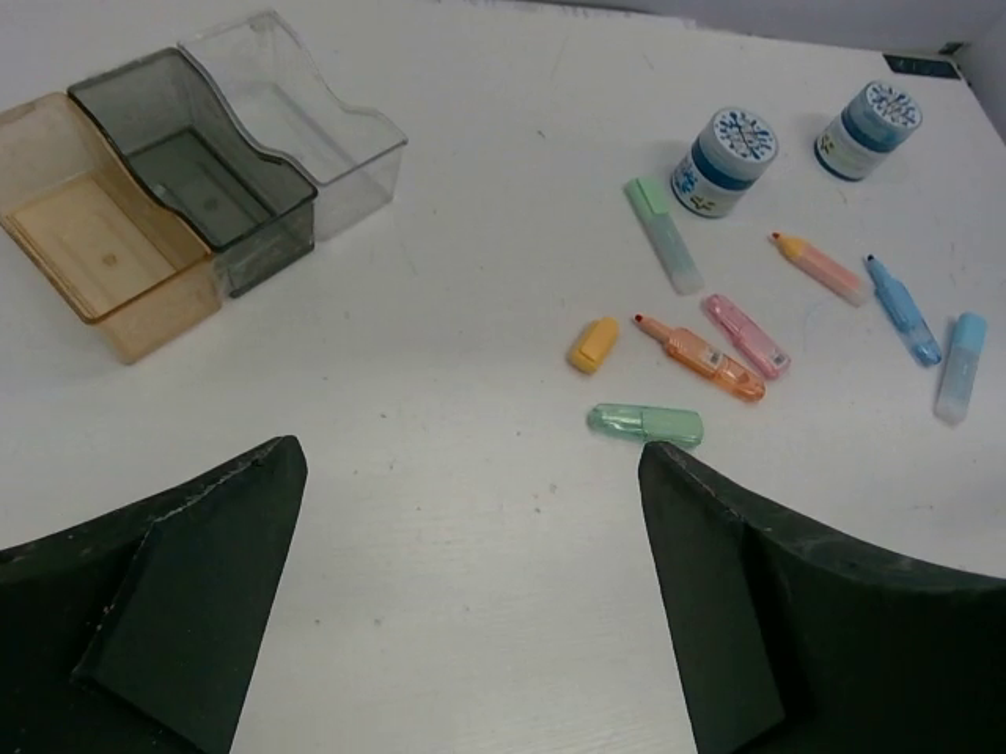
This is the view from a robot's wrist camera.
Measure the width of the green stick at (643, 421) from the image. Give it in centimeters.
~3 cm
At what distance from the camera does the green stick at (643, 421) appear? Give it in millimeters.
~448 mm
